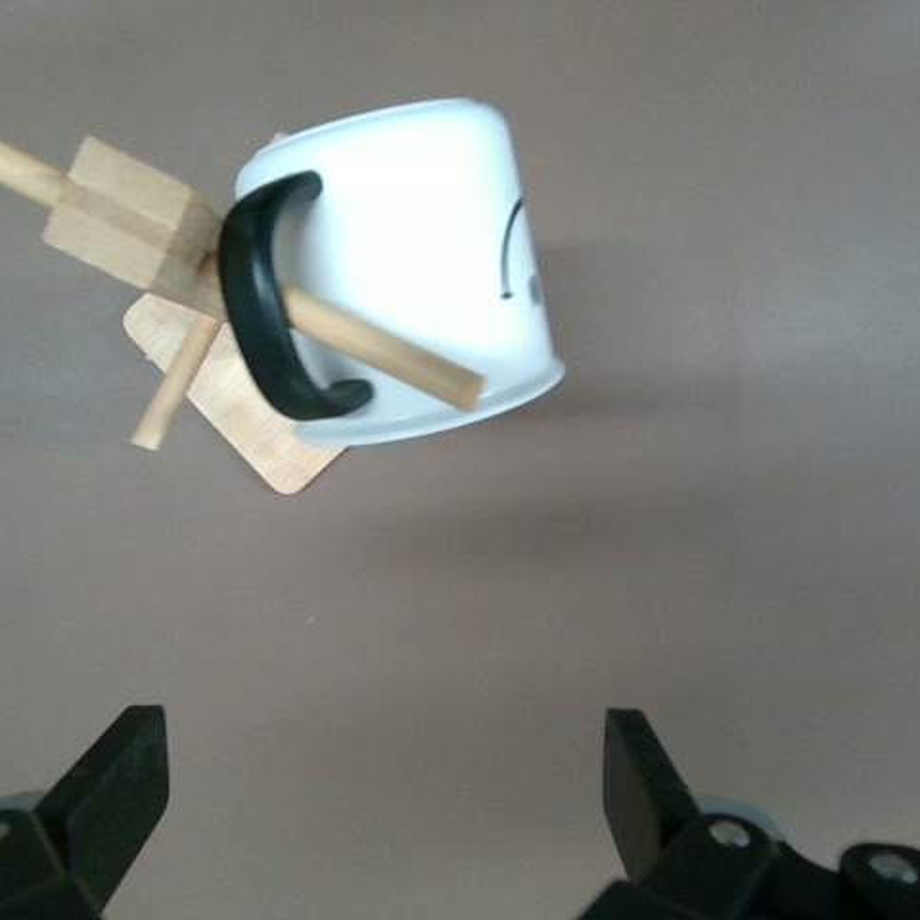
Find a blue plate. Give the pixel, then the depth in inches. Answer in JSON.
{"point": null, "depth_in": null}
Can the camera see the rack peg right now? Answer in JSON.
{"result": true}
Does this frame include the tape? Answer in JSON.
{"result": false}
